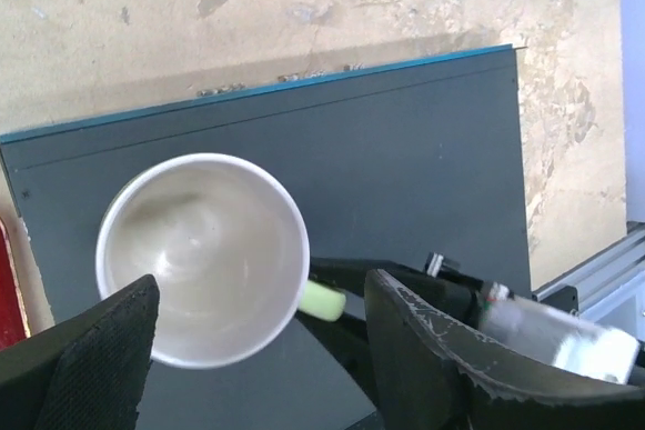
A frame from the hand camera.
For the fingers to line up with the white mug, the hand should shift 1.2 inches to the left.
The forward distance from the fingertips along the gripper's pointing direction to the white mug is 2.1 inches.
